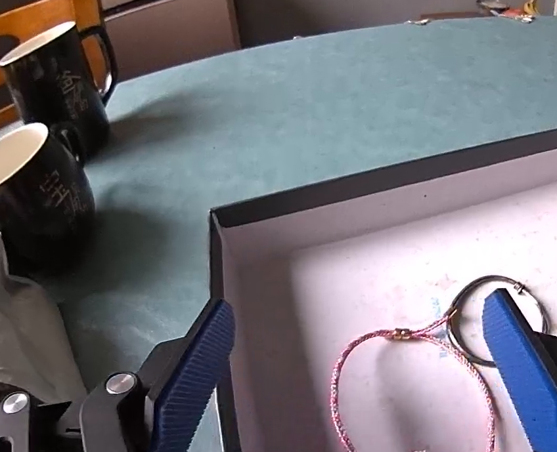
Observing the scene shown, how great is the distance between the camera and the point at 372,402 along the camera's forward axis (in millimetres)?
147

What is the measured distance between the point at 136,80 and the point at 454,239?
1.403ft

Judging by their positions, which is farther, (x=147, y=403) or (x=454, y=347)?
(x=454, y=347)

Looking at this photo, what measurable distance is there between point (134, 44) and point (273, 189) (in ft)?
2.775

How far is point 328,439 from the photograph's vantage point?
0.459ft

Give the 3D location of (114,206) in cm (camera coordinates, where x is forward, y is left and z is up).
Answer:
(27.9, 12.1, 1.2)

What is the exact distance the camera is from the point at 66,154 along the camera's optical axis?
0.732 ft

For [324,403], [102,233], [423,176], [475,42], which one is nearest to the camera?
[324,403]

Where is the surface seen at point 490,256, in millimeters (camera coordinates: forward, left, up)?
(181, -104, -16)

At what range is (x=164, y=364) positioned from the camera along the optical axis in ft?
0.283

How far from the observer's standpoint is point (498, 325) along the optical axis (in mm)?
96

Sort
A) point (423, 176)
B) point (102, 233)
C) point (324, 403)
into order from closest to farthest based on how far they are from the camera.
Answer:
point (324, 403)
point (423, 176)
point (102, 233)

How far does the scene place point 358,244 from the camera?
0.206 m

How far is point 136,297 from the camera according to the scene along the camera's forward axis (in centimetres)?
21.4

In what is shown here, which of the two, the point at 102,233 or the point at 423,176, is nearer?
the point at 423,176

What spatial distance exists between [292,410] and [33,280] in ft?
0.572

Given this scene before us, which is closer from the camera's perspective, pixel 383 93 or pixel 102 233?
pixel 102 233

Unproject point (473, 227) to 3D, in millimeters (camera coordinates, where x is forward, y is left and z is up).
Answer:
(197, -102, -2)

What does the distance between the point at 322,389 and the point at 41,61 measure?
0.317 meters

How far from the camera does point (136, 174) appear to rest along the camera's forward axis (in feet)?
0.994

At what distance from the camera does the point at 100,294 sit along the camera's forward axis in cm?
22.0

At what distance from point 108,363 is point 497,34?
1.671 feet

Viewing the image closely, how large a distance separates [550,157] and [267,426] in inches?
8.12
